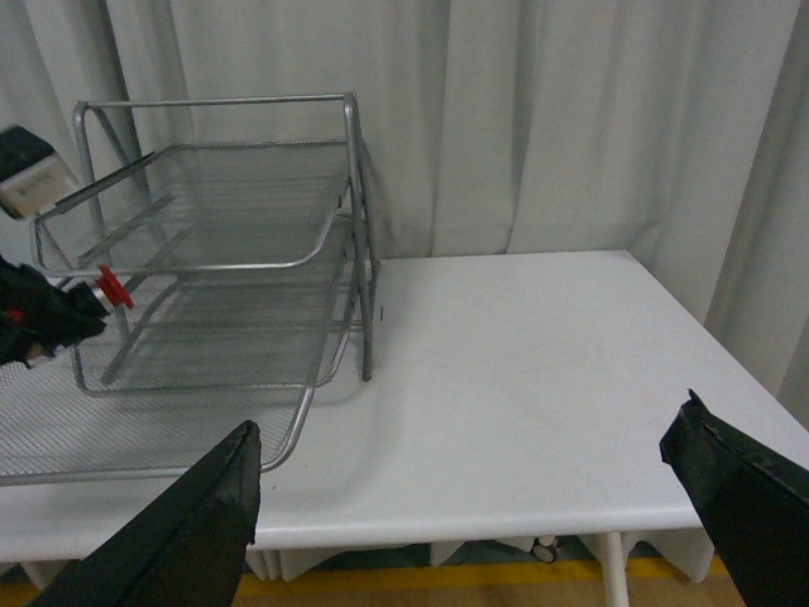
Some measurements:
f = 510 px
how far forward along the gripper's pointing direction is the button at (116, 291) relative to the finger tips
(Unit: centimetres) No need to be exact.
24 cm
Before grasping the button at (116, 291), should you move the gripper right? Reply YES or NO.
NO
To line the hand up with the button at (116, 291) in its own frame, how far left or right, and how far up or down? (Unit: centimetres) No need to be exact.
left: 22 cm, down: 10 cm
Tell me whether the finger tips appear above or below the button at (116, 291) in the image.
below
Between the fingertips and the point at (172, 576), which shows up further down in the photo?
the point at (172, 576)
